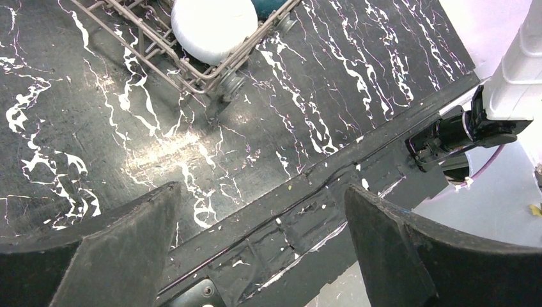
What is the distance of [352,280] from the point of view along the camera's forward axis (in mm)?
401

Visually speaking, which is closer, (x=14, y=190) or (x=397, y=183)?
(x=14, y=190)

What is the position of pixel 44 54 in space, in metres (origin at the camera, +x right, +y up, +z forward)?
(-0.255, 0.117, 0.313)

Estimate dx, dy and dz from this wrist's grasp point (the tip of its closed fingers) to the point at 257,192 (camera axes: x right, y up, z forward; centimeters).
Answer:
(-1.0, -3.1, 22.7)

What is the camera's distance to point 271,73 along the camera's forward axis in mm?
428

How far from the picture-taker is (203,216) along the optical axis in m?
0.34

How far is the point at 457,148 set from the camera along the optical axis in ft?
1.63

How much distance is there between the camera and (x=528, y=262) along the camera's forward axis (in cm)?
4.6

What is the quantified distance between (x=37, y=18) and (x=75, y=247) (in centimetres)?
38.1

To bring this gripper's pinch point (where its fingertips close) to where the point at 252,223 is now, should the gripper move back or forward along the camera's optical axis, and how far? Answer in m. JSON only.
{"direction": "forward", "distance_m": 0.218}

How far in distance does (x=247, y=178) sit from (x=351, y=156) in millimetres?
187

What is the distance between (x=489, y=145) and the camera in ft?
1.50

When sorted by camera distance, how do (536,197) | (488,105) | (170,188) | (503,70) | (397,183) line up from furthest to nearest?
(536,197), (397,183), (488,105), (503,70), (170,188)

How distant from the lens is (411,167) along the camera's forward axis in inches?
19.69

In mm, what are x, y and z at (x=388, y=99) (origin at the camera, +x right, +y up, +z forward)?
(231, 107, 518)

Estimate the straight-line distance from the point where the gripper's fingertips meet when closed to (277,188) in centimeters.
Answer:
24.5

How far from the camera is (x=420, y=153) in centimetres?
50.4

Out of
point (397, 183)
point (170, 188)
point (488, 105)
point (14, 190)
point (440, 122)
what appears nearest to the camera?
point (170, 188)

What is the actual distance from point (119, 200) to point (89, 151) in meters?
0.07

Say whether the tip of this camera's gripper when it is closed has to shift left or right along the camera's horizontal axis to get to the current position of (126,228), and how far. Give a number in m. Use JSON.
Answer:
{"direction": "left", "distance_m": 0.044}

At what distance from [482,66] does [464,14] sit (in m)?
0.14

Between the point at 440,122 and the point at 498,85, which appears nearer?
the point at 498,85

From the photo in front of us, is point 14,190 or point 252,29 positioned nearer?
point 14,190

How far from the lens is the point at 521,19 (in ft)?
1.92

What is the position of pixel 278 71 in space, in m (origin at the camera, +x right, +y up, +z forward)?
(0.020, 0.134, 0.435)

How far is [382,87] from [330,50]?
0.409ft

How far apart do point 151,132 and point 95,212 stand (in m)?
0.11
